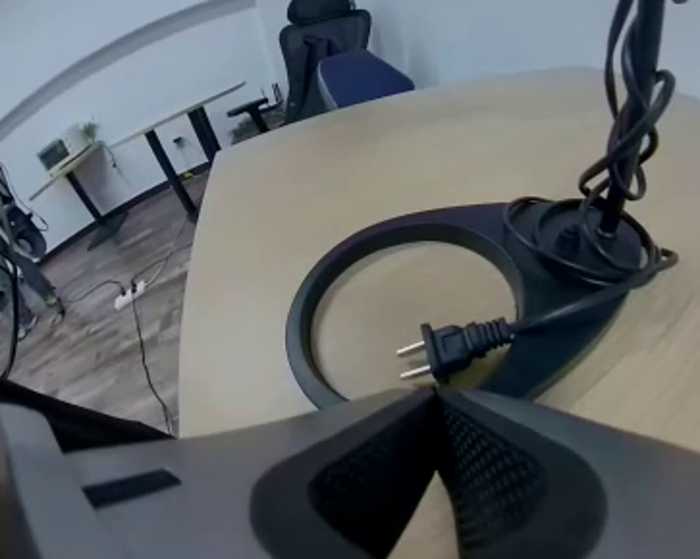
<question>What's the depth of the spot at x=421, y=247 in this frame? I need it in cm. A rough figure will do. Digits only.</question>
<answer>20</answer>
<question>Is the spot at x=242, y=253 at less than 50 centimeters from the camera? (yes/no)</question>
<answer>yes</answer>
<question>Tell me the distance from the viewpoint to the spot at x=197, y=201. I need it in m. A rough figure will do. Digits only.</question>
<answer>2.28</answer>
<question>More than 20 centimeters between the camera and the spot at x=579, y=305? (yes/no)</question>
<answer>no</answer>
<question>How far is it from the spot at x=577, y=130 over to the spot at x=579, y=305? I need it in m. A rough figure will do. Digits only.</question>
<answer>0.33</answer>
